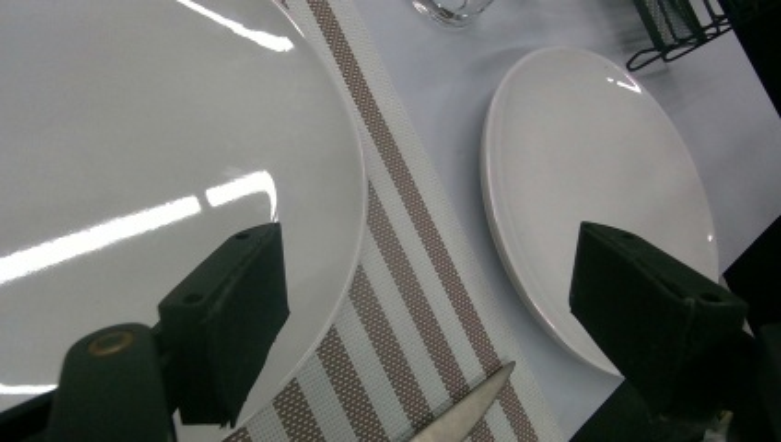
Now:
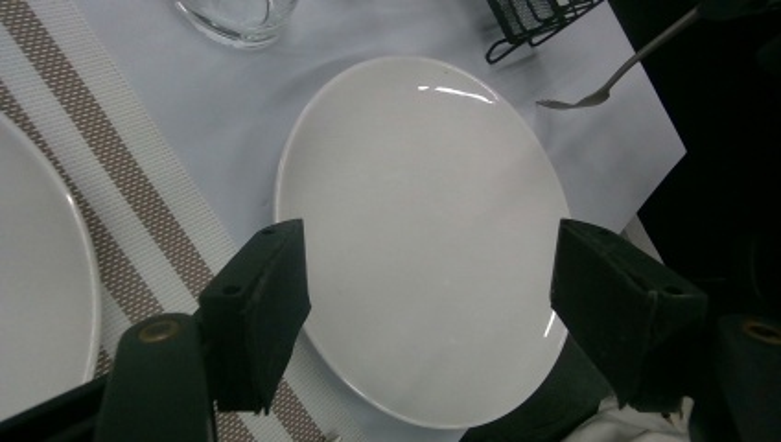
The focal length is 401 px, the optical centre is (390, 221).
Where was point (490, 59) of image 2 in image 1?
[630, 67]
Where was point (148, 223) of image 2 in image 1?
[381, 150]
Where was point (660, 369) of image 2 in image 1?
on the gripper
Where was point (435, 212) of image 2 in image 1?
[590, 188]
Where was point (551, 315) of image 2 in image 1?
hidden
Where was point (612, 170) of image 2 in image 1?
[739, 186]
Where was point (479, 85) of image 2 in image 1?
[633, 82]
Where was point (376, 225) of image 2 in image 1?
[545, 188]
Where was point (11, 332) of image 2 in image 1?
[301, 207]
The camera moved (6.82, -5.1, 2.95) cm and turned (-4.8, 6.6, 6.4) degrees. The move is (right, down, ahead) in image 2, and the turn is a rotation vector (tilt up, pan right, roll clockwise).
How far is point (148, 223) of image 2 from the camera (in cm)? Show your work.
Match in image 1: (381, 150)
Lens distortion: small
Without the rotation = (381, 150) rotated by (4.8, -6.6, -6.4) degrees = (324, 118)
Shift in x = 324 - 148 = 176 px
Pixels from centre = 324 - 390 = -66 px
Depth = (focal length × move right - pixels from centre × move ahead) / shift = (401 × 6.82 - (-66) × 2.95) / 176 = (2734.82 - (-194.7)) / 176 = 2929.52 / 176 = 16.6 cm
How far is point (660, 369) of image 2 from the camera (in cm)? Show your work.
Match in image 1: it moves with the camera, so can't triangulate
Depth ≈ 6.9 cm
